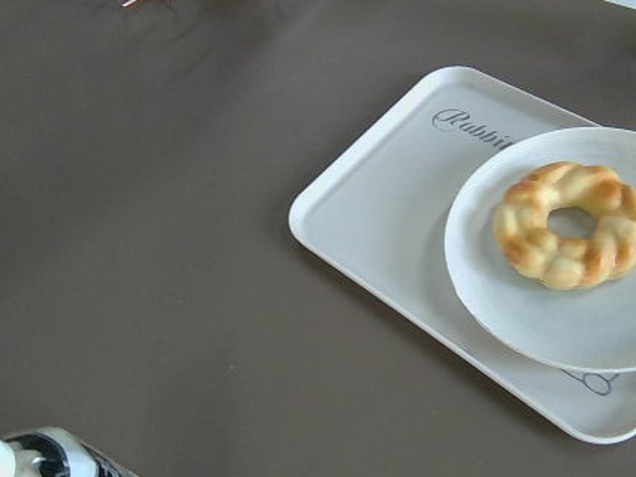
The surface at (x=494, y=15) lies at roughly 66 cm from the camera.
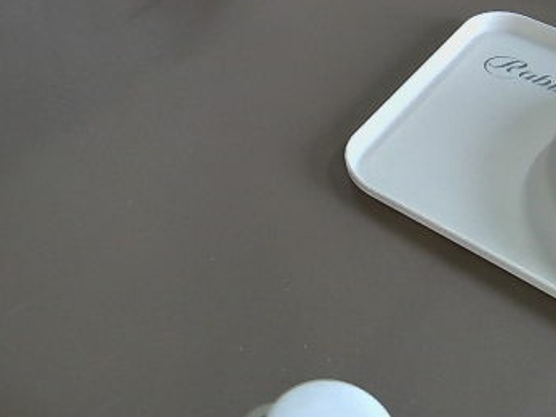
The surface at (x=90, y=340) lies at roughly 41 cm from the camera.
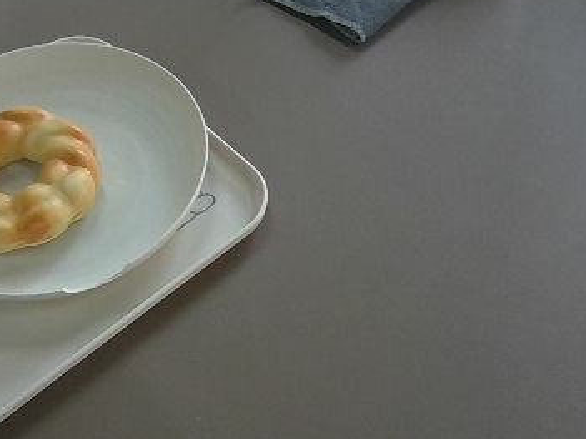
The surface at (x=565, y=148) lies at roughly 52 cm from the camera.
